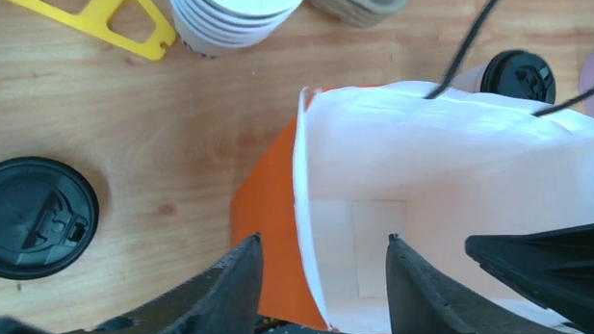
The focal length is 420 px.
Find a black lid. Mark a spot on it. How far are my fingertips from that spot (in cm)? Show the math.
Where the fingertips would meet: at (324, 244), depth: about 14.9 cm
Black lid: at (27, 206), depth: about 32.0 cm
Ahead = object depth - fingertip depth = 32.0 - 14.9 = 17.1 cm
Right of the fingertips: about -23.2 cm
Down from the fingertips: about -0.9 cm
Total distance = sqrt(ahead^2 + right^2 + down^2) = sqrt(17.1^2 + (-23.2)^2 + (-0.9)^2) = 28.8 cm
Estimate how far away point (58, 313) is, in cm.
37.6
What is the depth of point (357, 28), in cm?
46.9
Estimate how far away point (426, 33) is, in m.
0.507
